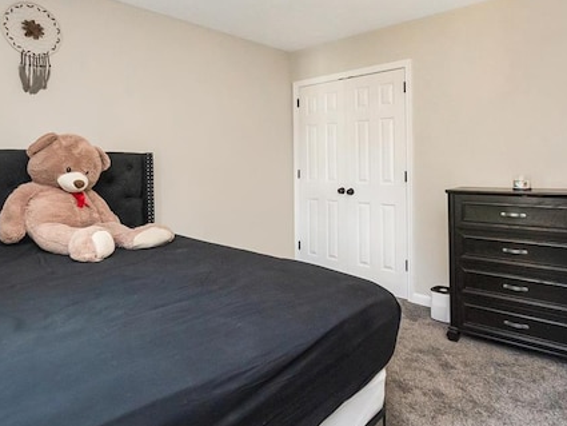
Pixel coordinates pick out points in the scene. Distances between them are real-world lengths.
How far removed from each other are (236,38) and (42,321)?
3.08 m

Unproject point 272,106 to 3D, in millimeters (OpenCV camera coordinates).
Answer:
(-110, -1063, 3935)

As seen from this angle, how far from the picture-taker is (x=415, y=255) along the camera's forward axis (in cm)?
336

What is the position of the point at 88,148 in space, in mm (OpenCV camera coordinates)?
(-1173, -387, 2357)

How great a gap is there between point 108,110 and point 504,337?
2993mm

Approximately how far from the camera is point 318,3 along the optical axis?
2865 millimetres

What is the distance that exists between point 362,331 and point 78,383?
86 cm

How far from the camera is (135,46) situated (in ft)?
9.47

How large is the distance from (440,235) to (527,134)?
0.94 metres

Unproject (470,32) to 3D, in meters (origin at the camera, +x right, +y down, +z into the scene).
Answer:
(1.38, -1.33, 2.95)

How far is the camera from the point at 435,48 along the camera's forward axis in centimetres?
313

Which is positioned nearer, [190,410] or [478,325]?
[190,410]

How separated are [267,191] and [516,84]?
2.21m

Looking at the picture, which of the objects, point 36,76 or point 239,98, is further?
point 239,98

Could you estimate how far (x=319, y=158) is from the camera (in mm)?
3949

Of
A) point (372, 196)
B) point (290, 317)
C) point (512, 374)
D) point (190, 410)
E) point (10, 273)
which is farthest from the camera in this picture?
point (372, 196)

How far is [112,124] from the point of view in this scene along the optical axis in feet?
9.13

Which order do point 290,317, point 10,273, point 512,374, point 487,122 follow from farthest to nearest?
point 487,122 → point 512,374 → point 10,273 → point 290,317

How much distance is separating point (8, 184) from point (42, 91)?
63 centimetres

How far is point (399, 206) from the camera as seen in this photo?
3421 millimetres

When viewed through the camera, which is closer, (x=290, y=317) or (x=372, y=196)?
(x=290, y=317)

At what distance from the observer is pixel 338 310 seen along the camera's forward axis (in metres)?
1.31

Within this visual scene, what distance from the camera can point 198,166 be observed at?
3319 mm
